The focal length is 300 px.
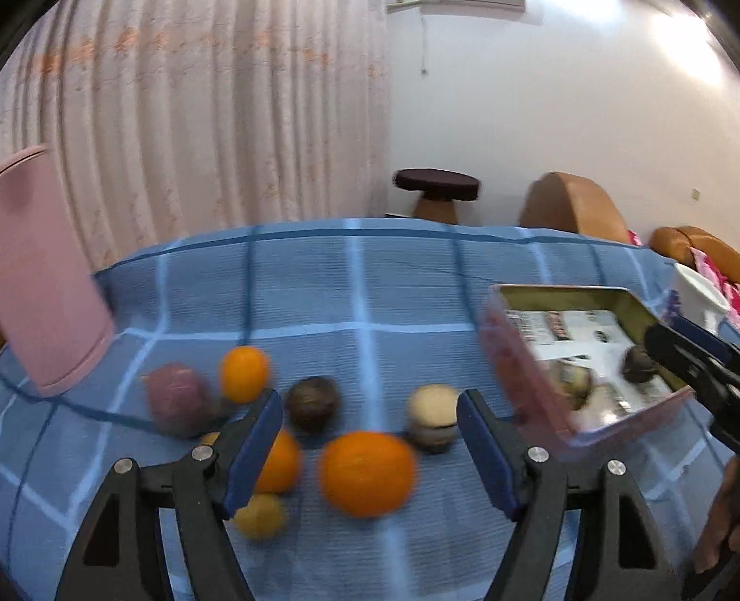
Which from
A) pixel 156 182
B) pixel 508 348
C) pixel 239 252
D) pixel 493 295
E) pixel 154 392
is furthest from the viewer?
pixel 156 182

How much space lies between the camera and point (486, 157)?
6.796ft

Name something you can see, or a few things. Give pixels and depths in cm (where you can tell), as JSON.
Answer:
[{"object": "pink bin", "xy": [32, 272]}, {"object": "cut pale fruit", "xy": [432, 417], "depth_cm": 14.9}, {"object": "dark round fruit", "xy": [313, 403], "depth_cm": 16.3}, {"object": "stool", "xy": [437, 190], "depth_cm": 183.2}]

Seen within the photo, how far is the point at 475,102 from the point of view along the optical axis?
6.064 feet

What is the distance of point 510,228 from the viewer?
0.327m

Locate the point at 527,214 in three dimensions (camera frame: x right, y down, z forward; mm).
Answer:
(1072, -594, 1761)

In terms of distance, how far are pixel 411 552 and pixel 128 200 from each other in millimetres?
1030

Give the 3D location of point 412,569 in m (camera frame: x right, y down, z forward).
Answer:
(0.021, 0.128, 0.097)

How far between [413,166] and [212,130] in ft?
5.952

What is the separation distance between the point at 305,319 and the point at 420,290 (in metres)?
0.110

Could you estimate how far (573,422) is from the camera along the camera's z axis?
0.118m

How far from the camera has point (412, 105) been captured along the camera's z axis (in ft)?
6.668

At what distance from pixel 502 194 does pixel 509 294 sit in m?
2.340

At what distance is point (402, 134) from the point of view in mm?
2201

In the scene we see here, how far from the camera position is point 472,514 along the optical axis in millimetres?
122

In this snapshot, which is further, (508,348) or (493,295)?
(493,295)

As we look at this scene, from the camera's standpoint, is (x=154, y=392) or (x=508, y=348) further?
(x=508, y=348)

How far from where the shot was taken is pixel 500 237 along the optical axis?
31.3 cm
